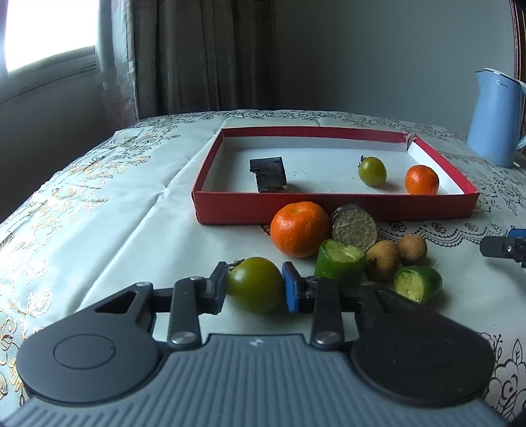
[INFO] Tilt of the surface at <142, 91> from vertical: 2 degrees
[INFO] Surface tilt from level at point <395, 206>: 83 degrees
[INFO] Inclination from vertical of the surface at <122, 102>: 9 degrees
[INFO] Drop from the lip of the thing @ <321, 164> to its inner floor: 3.2 centimeters
